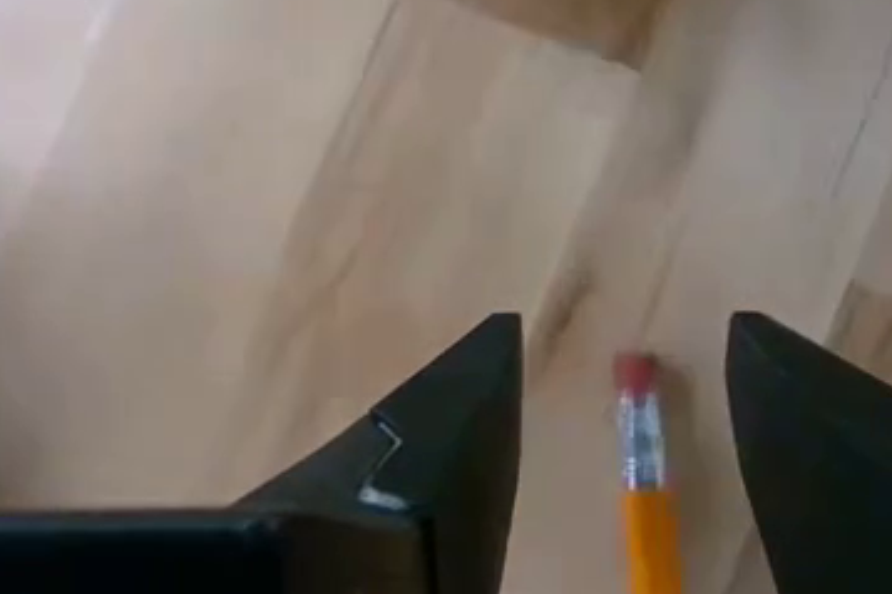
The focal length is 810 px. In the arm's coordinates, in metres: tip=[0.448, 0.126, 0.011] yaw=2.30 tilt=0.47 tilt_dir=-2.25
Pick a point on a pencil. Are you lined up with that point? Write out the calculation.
Pencil: at (652, 545)
Spot straight below the gripper: (641, 349)
Error right in the image ≈ 0.001 m
Error up in the image ≈ -0.029 m
Image right, in the arm's axes = (cos(yaw), sin(yaw)) = (cos(2.30), sin(2.30)) = (-0.666, 0.746)
Image up, in the arm's axes = (-sin(yaw), cos(yaw)) = (-0.746, -0.666)
Move = error right × image right + error up × image up = 0.001 × (-0.666, 0.746) + (-0.029) × (-0.746, -0.666) = (0.021, 0.020) m
Goal = tip + move = (0.448, 0.126) + (0.021, 0.020) = (0.469, 0.146) m
Length of the move = √(0.021² + 0.020²) = 0.029 m
Lined up (within 0.02 m)? 0.029 ≥ 0.02, so no
